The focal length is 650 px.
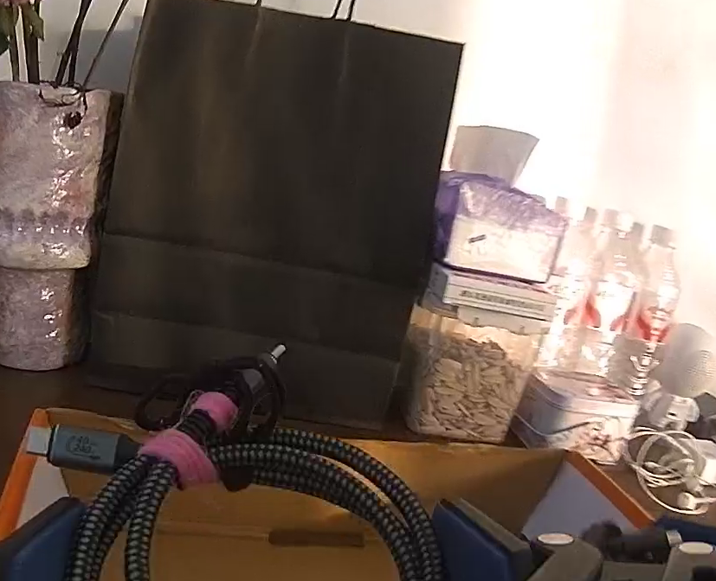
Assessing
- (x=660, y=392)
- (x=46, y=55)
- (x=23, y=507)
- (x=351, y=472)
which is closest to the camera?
(x=351, y=472)

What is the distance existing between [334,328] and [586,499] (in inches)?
9.57

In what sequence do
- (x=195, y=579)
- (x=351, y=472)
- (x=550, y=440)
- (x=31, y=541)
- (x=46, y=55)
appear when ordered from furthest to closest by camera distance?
(x=550, y=440) > (x=46, y=55) > (x=195, y=579) > (x=351, y=472) > (x=31, y=541)

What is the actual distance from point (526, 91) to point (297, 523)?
0.472 metres

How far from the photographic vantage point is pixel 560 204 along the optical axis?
2.013 feet

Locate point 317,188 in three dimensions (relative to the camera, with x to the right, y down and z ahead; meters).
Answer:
(-0.031, -0.080, 0.500)

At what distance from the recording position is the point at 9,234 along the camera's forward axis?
449 mm

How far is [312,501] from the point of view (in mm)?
357

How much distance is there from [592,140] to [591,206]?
0.069 metres

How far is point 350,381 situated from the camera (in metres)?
0.533

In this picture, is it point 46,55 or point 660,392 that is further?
point 660,392

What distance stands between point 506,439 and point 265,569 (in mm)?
322

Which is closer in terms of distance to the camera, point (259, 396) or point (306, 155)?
point (259, 396)

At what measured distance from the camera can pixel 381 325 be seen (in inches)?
20.65

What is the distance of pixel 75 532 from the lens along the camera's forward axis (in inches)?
4.81

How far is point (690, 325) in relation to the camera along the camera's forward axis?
67.5 cm

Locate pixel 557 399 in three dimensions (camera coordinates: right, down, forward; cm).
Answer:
(18.1, 9.4, 55.5)

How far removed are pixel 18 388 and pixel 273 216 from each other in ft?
0.813

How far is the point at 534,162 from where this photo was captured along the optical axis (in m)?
0.500

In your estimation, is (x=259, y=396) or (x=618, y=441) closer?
(x=259, y=396)

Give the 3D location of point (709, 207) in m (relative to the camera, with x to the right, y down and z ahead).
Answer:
(0.419, -0.106, 0.681)

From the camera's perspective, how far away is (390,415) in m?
0.572

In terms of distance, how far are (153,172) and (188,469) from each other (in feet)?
1.245
